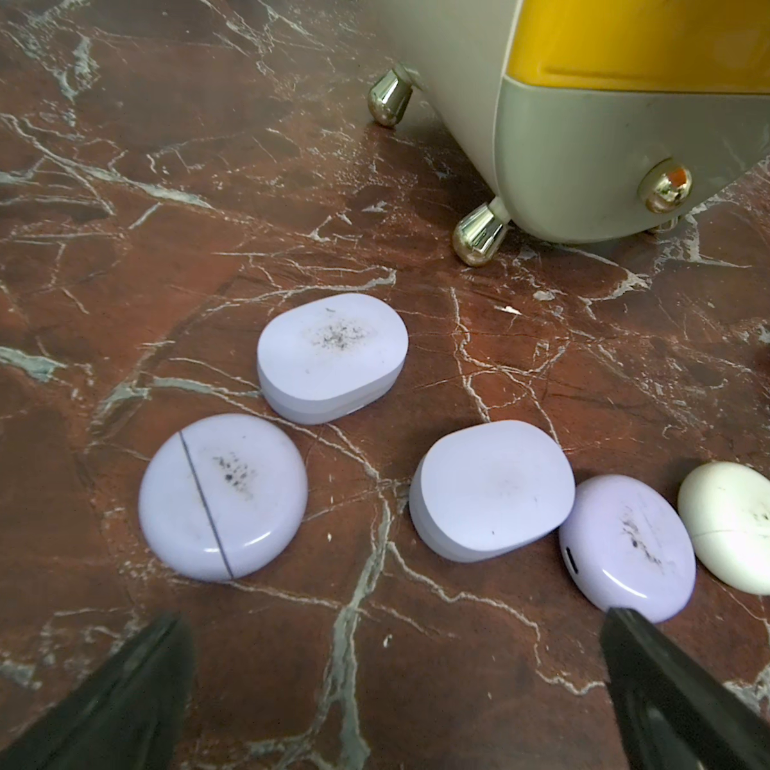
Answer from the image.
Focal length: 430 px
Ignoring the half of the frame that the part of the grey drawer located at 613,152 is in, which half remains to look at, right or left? Left
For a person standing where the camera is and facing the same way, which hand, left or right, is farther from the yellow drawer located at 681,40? Left
